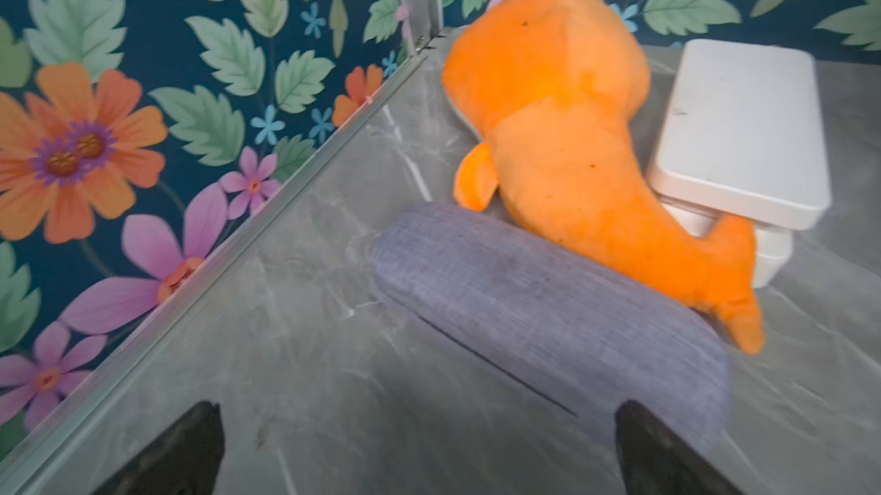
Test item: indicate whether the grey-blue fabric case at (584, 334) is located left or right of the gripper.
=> Right.
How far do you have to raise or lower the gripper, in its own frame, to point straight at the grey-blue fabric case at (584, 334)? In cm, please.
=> Down by 2.9 centimeters.
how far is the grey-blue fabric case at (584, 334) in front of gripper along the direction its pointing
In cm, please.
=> About 5.4 centimeters.
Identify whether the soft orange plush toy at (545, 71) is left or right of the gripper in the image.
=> Right.
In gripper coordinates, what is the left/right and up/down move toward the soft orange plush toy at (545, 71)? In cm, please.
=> Right by 6.6 centimeters, up by 4.5 centimeters.
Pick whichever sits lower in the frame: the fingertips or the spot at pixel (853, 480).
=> The spot at pixel (853, 480).
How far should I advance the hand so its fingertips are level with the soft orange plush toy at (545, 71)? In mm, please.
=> About 163 millimeters.
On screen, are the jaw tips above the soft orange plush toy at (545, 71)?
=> No.
